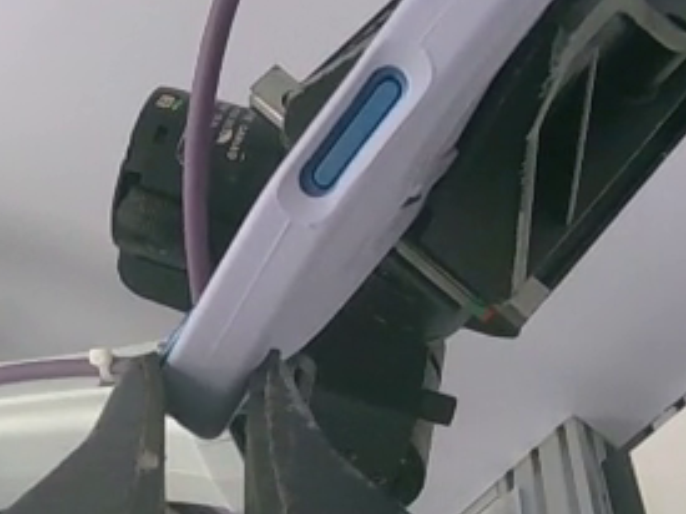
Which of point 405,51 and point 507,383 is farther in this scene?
point 507,383

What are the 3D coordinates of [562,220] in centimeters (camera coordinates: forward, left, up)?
(19.5, -4.2, 0.7)

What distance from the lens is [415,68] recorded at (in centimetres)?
12.7

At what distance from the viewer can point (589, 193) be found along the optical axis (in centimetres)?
20.6

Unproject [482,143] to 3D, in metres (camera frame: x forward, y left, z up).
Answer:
(0.157, -0.022, 0.018)

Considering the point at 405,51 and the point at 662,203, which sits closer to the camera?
the point at 405,51

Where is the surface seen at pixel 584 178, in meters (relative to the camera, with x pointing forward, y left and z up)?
(0.206, -0.049, 0.016)

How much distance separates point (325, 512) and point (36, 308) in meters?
0.73

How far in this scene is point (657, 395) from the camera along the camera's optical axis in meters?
0.76

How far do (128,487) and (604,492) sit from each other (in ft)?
2.13

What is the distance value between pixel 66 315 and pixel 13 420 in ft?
1.36

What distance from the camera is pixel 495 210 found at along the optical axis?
6.76 inches

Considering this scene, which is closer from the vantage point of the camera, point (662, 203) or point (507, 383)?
point (662, 203)

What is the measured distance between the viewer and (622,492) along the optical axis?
673 millimetres

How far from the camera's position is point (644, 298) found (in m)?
0.72

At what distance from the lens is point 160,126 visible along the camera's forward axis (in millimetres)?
286

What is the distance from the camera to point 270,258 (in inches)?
5.22

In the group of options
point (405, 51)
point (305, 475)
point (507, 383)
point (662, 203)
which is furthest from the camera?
point (507, 383)

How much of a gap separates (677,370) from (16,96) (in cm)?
52.3

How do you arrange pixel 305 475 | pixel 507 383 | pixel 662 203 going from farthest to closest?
pixel 507 383
pixel 662 203
pixel 305 475

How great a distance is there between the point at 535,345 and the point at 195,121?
52.6 centimetres

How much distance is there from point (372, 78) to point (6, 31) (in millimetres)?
593

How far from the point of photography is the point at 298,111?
192 mm
